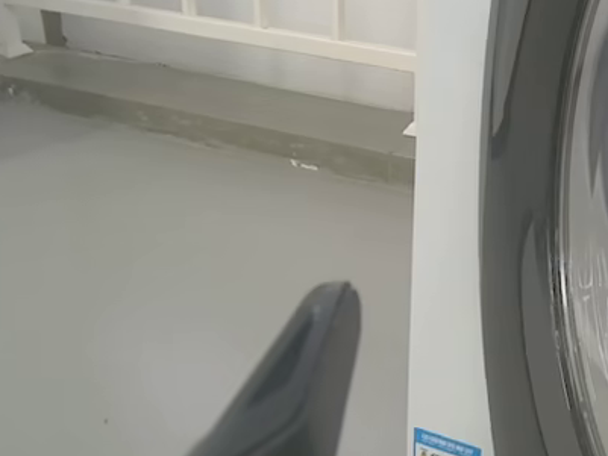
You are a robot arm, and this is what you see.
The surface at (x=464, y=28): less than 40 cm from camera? No.
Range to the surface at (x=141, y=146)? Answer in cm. 166 cm.
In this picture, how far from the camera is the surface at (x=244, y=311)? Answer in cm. 109 cm.
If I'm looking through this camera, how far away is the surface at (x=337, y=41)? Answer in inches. 53 in.
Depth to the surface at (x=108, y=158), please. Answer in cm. 161 cm.
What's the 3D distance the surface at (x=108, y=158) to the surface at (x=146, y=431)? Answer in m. 0.82 m.
